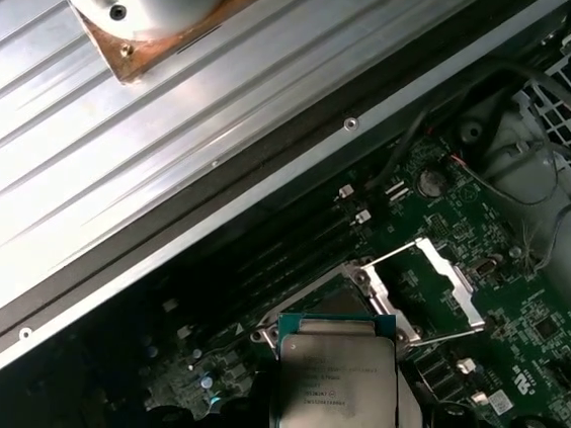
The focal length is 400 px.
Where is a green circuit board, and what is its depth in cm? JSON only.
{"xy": [539, 366], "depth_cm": 26.4}
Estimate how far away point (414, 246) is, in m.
0.28
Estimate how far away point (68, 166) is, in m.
0.33
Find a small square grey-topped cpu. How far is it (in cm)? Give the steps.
Location: (338, 377)
Endpoints: (280, 380), (396, 380)
Span in pixels = 396 - 280 = 116 px
Real span: about 3.9 cm
Depth = focal length * real span / span in pixels = 400 * 3.9 / 116 = 13.4 cm
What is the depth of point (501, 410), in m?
0.26
